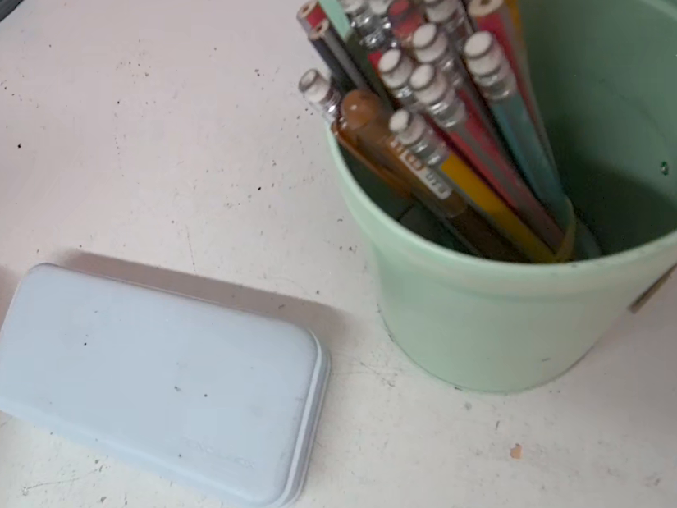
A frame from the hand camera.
If you measured straight from the surface at <2, 271> to the surface at <162, 458> with a ruler, what would you get in centimeters? Leave out the unit. 19.6
The surface at <14, 469> and the surface at <2, 271>: which of them is farther from the lens? surface at <2, 271>
Estimate the camera's range to the surface at <107, 405>. Answer in centimeters. Leave out the unit. 29.1
Which sits closer to the camera, the surface at <197, 188> or the surface at <102, 425>, in this frame? surface at <102, 425>
Tell me how far it is between the surface at <316, 189> and the surface at <102, 425>. Answer in centimeters. Leave out the unit. 18.1
